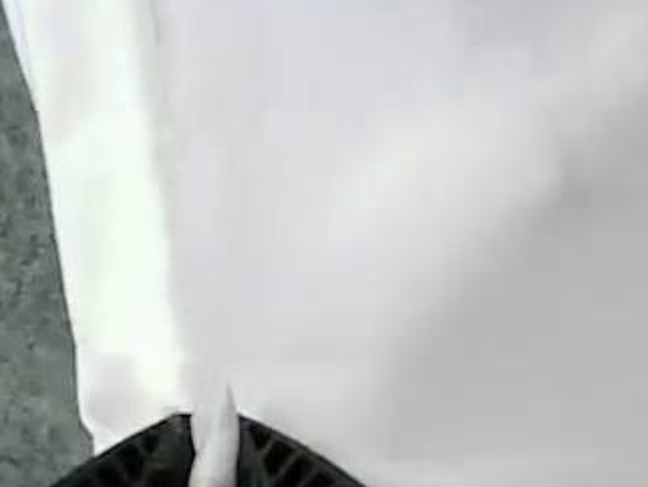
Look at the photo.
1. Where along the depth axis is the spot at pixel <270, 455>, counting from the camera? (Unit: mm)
~120mm.
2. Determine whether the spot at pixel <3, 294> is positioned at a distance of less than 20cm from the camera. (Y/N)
Y.
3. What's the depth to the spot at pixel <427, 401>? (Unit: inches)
~5.6in.
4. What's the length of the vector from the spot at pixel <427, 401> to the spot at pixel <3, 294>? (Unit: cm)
~7.2cm.
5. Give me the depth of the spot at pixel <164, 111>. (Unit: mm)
~138mm.
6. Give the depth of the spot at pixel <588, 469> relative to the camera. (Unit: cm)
~14.6cm.
